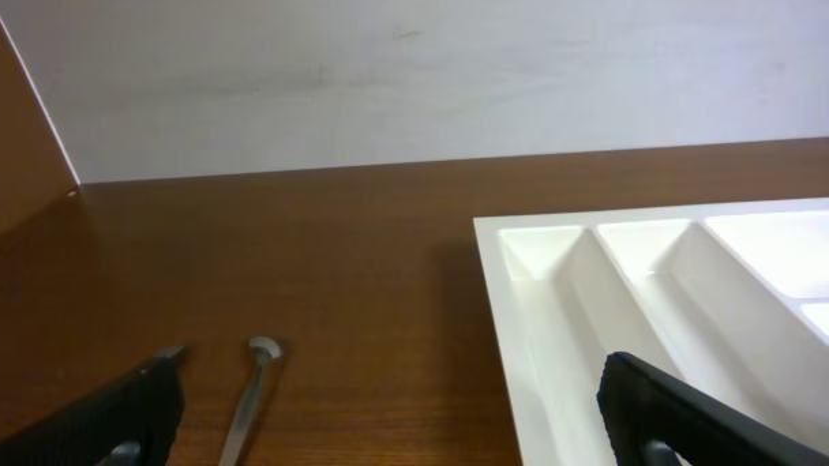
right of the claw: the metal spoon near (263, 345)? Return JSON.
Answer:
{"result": false}
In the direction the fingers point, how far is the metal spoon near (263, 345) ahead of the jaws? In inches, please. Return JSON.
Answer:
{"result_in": 7.5}
